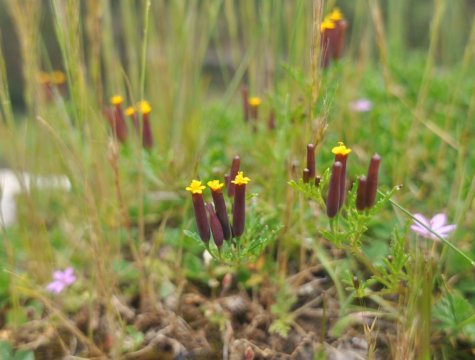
1. Tell me which of the pink five-petaled flower at [433, 225] and the unopened flower bud at [334, 190] is more distant from the lens.
Of the pink five-petaled flower at [433, 225] and the unopened flower bud at [334, 190], the more remote from the camera is the pink five-petaled flower.
2. what depth is the purple-brown flower tube at [342, 159] at
Answer in mm.
Relative to the camera, the purple-brown flower tube at [342, 159] sits at a depth of 167 millimeters.
3. Roughly how long would you say the pink five-petaled flower at [433, 225] is? Answer in mm.
The actual length of the pink five-petaled flower at [433, 225] is close to 14 millimeters.
